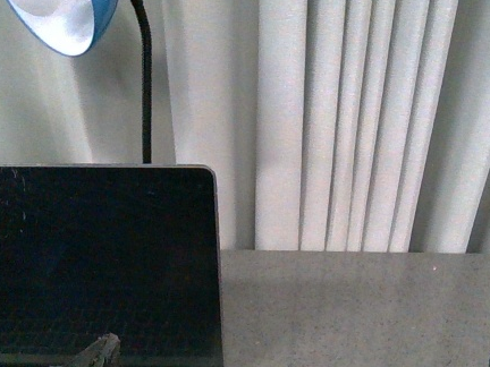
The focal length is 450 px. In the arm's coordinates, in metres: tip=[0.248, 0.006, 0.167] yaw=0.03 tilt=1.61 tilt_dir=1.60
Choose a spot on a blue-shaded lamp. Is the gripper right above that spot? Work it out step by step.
Blue-shaded lamp: at (69, 5)
Where the gripper would land: below the image
Gap right in the image ~ -0.157 m
Gap up in the image ~ 0.320 m
Image right, in the arm's axes = (cos(yaw), sin(yaw)) = (cos(0.03), sin(0.03)) = (1.000, 0.030)
Image up, in the arm's axes = (-sin(yaw), cos(yaw)) = (-0.030, 1.000)
Move = gap right * image right + gap up * image up = -0.157 * (1.000, 0.030) + 0.320 * (-0.030, 1.000) = (-0.167, 0.315) m
Goal = tip + move = (0.248, 0.006) + (-0.167, 0.315) = (0.081, 0.321) m
Distance to move = sqrt((-0.167)**2 + 0.315**2) = 0.357 m
Lined up (within 0.02 m)? 0.357 >= 0.02, so no
